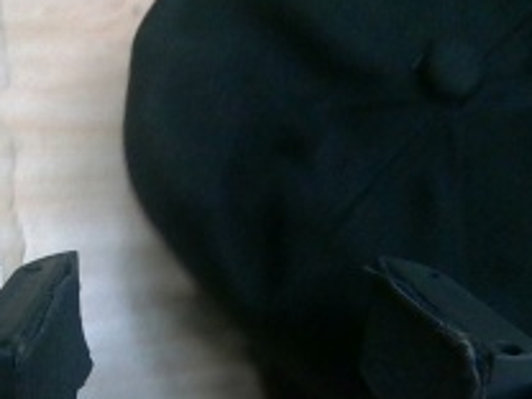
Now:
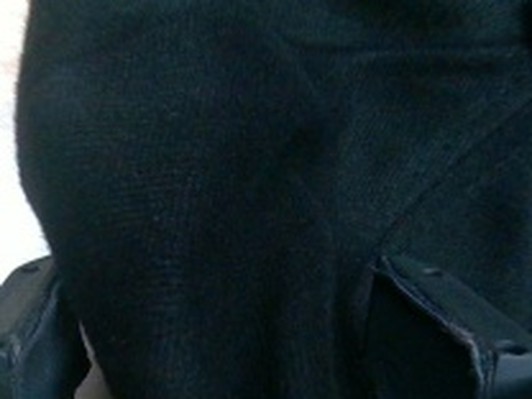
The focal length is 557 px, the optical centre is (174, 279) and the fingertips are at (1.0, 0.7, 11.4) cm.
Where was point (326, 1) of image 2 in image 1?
[299, 69]
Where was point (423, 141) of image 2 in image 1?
[366, 150]
